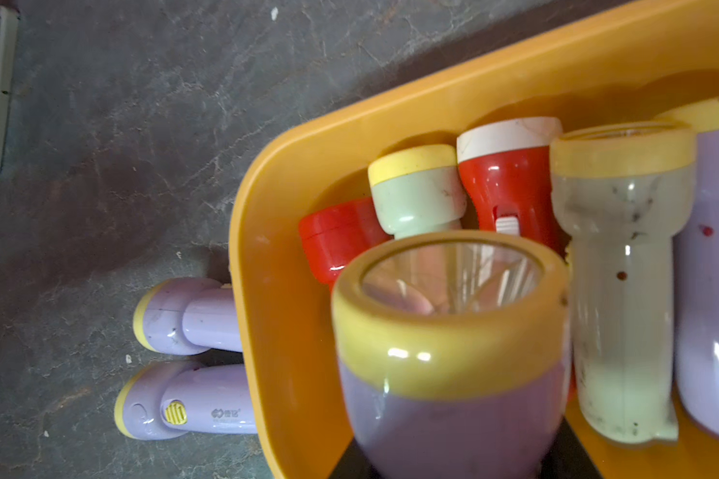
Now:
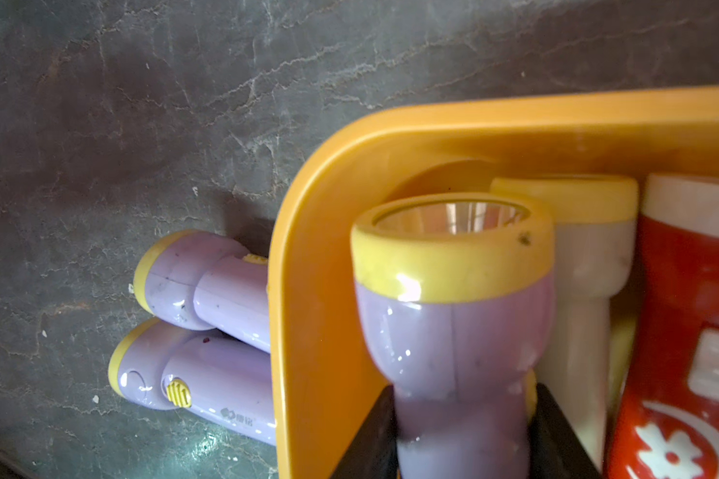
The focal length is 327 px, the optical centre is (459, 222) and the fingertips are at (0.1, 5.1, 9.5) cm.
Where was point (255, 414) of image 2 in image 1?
[239, 405]
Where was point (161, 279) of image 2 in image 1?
[155, 311]
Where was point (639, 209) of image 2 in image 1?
[455, 159]
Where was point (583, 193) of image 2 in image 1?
[409, 155]
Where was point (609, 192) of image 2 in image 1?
[424, 152]
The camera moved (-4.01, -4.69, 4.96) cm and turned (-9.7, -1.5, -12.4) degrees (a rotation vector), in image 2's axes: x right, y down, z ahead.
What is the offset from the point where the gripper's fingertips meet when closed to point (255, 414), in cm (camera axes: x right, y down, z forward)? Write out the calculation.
In image 1: (239, 405)
Lens distortion: small
Corrected for the turn = (239, 405) rotated by (9.7, 1.5, 12.4) degrees = (239, 291)
Disparity in y = 291 - 414 = -123 px
Pixels from centre = 291 - 222 = 69 px
Depth = (focal length × move down - pixels from centre × move ahead) / disparity = (327 × (-4.69) - 69 × 4.96) / (-123) = (-1533.63 - 342.24) / (-123) = -1875.87 / (-123) = 15.3 cm
Right of the camera ≈ -9.6 cm
Down from the camera ≈ 8.4 cm
Offset = (right, down, depth) - fingertips = (-9.6, 8.4, 15.3) - (0.1, 5.1, 9.5) = (-9.7, 3.3, 5.8) cm
Between the fingers? no
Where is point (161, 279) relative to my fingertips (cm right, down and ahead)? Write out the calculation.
In image 1: (155, 311)
Lens distortion: small
Corrected for the turn = (155, 311) rotated by (9.7, 1.5, 12.4) degrees = (169, 190)
Disparity in y = 190 - 279 = -89 px
Pixels from centre = 190 - 222 = -32 px
Depth = (focal length × move down - pixels from centre × move ahead) / disparity = (327 × (-4.69) - (-32) × 4.96) / (-89) = (-1533.63 - (-158.72)) / (-89) = -1374.91 / (-89) = 15.4 cm
Right of the camera ≈ -14.1 cm
Down from the camera ≈ 2.5 cm
Offset = (right, down, depth) - fingertips = (-14.1, 2.5, 15.4) - (0.1, 5.1, 9.5) = (-14.2, -2.6, 5.9) cm
Between the fingers? no
